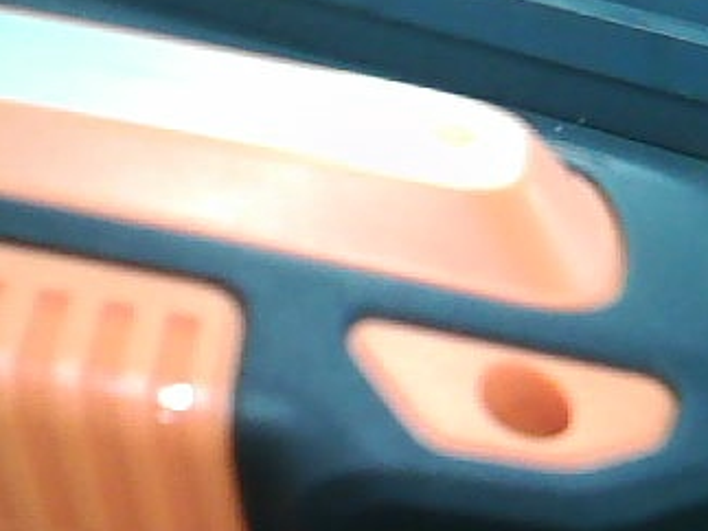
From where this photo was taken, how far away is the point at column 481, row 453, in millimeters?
about 62 millimeters
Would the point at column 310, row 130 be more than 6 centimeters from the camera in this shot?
yes
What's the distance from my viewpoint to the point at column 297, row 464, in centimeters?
about 6.2 centimeters
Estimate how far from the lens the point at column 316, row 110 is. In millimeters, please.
about 91 millimeters
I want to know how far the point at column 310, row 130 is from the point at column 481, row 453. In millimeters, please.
about 34 millimeters
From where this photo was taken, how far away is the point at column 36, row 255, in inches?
about 2.7 inches
